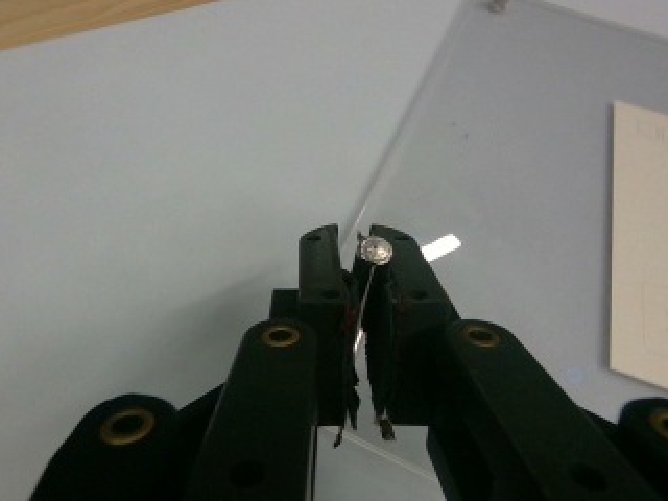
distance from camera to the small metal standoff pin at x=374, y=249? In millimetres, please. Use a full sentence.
The small metal standoff pin at x=374, y=249 sits 95mm from the camera.
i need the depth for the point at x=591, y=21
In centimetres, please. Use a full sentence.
Measured from the camera, the point at x=591, y=21 is 25.2cm away.
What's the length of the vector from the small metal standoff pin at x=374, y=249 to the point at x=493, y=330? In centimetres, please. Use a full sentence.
As the crow flies, the small metal standoff pin at x=374, y=249 to the point at x=493, y=330 is 2.9cm.
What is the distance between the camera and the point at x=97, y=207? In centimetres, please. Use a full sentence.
The z-distance from the camera to the point at x=97, y=207 is 15.6cm.
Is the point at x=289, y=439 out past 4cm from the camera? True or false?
true
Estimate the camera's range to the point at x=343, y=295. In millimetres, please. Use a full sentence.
The range from the camera to the point at x=343, y=295 is 83mm.
